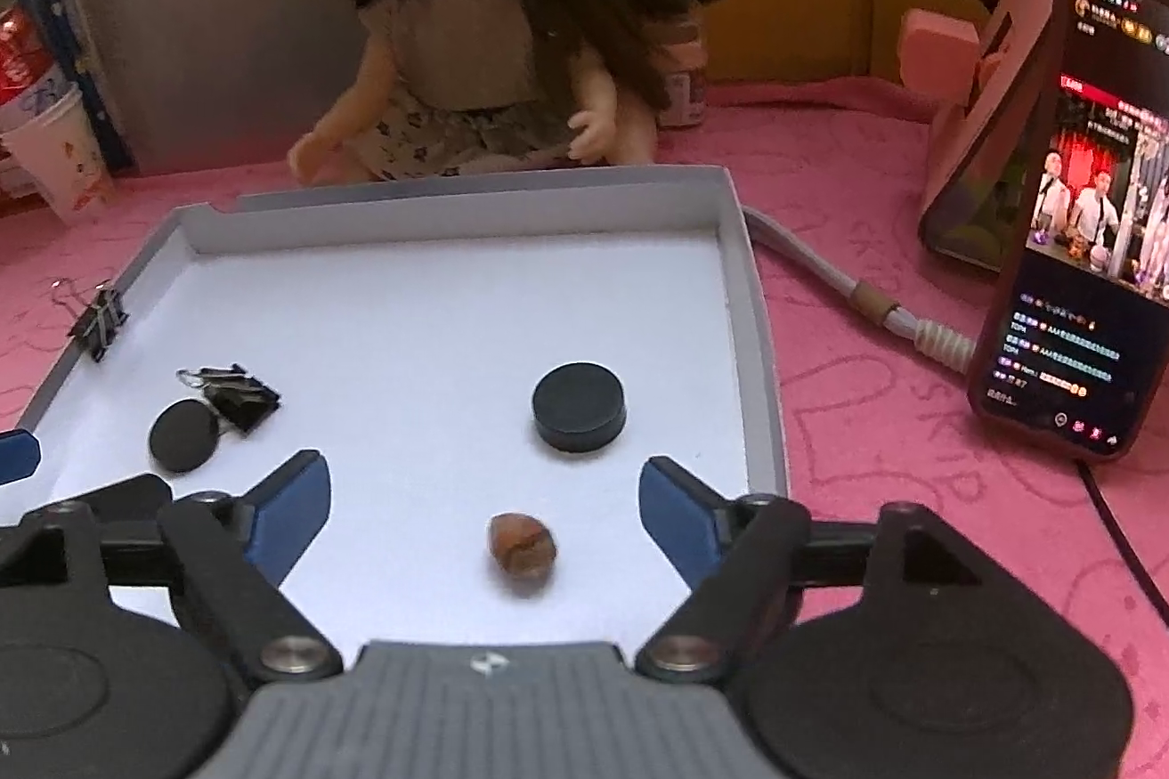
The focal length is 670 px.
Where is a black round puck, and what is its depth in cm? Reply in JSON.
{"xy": [580, 413], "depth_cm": 22.9}
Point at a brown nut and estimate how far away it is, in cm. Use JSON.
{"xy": [521, 542], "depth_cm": 19.2}
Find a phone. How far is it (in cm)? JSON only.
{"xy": [1040, 381], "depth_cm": 17.5}
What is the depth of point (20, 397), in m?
0.31
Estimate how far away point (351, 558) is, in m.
0.21
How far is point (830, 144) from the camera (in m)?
0.34
